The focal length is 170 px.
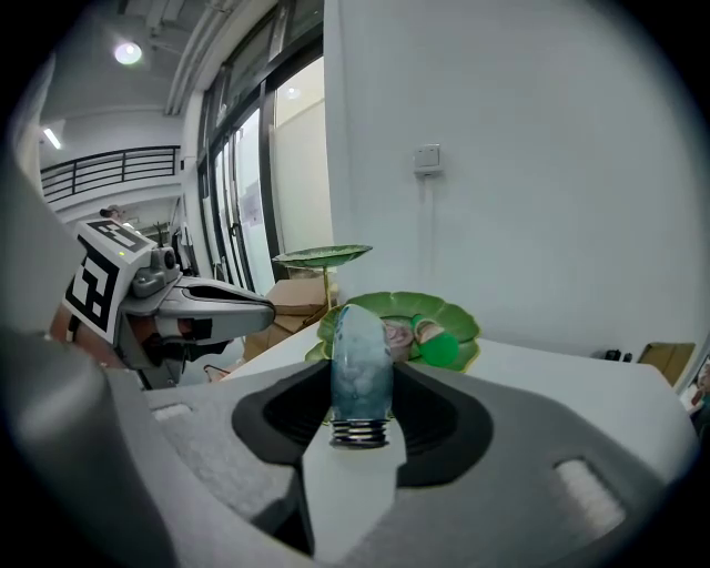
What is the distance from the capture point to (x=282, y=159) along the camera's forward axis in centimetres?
114.4

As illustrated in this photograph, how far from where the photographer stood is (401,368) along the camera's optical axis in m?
0.09

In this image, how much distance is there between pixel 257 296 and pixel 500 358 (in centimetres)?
51.0

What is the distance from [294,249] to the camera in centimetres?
134.7

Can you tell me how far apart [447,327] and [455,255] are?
35.4 centimetres

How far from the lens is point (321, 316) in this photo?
0.64 m

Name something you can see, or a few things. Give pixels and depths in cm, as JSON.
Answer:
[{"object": "little blue bulb", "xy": [362, 366], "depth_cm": 9.5}, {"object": "green ball", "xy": [439, 350], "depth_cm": 14.1}]

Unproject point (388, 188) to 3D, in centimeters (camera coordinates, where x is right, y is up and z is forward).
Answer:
(10.5, 30.9, 51.8)

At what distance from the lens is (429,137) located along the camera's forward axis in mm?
399

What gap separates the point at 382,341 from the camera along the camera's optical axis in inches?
4.16

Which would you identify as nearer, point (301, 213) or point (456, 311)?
point (456, 311)

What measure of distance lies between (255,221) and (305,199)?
74.7 cm

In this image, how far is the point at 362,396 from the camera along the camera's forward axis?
0.09 m

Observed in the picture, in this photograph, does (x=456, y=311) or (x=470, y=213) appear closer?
(x=456, y=311)

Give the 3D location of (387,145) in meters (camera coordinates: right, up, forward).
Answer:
(0.101, 0.449, 0.469)

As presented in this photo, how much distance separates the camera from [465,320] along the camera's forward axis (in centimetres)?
19.6

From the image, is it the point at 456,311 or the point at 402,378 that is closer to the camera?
the point at 402,378

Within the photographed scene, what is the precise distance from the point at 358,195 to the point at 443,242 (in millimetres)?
337
